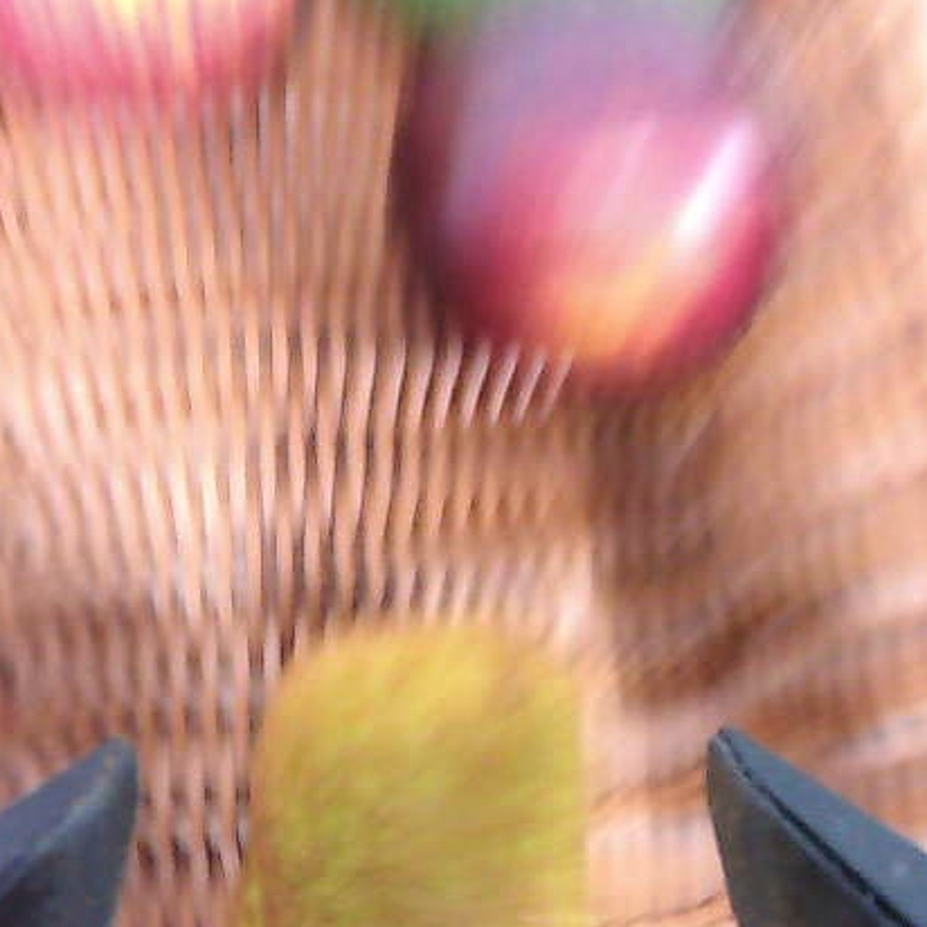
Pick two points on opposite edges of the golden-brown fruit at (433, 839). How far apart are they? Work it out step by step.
Physical span ≈ 4.7 cm
Edges: (248, 839), (586, 839)
Apparent span = 586 - 248 = 338 px
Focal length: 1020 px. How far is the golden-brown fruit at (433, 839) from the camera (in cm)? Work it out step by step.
Distance from the camera = focal length × physical span / apparent span = 1020 × 4.7 / 338 = 14.2 cm
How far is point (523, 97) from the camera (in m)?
0.154
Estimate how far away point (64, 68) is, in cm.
18.1
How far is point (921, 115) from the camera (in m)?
0.156
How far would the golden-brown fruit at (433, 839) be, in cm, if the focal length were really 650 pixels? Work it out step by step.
Distance from the camera = focal length × physical span / apparent span = 650 × 4.7 / 338 = 9.0 cm
